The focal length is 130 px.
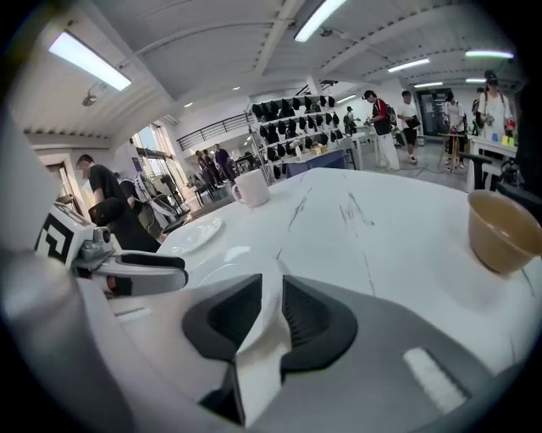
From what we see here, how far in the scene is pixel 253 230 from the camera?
10.07 inches

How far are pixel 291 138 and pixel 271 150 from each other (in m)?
0.508

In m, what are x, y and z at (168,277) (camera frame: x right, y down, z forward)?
(-0.111, 0.069, 0.104)

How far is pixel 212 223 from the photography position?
365mm

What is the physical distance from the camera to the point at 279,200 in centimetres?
35.9

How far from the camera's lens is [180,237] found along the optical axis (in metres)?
0.353

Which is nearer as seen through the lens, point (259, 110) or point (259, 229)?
point (259, 229)

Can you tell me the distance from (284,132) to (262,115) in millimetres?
520

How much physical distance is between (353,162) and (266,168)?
1800mm

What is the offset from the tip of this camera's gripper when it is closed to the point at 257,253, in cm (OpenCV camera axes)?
(-1.8, 0.9, 8.3)

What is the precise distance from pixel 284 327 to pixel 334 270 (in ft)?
0.250

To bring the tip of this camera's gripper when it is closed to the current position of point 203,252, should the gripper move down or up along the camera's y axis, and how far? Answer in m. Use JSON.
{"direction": "down", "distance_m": 0.029}

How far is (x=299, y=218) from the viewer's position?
24.0cm

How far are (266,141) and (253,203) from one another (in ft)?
7.610

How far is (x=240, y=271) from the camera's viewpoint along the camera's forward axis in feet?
0.543

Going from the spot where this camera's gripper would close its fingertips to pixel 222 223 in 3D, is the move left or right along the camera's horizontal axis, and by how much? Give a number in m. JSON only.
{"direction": "left", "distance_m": 0.136}

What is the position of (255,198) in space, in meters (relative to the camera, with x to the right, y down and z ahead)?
(-0.053, -0.040, 0.354)

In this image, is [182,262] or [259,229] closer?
[182,262]

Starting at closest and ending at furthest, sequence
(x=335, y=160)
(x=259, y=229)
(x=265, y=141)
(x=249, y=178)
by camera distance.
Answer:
(x=259, y=229) → (x=249, y=178) → (x=335, y=160) → (x=265, y=141)

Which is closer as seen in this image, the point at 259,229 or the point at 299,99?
the point at 259,229

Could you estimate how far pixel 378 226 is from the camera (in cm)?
15.1

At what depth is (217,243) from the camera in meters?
0.254

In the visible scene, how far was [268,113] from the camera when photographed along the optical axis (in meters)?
2.022

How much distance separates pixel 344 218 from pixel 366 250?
0.075 metres

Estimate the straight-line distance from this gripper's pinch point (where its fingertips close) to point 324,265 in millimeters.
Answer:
72

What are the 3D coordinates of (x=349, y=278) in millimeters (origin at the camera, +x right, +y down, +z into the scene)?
(76, 67, 110)

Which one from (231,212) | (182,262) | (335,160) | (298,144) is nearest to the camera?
(182,262)
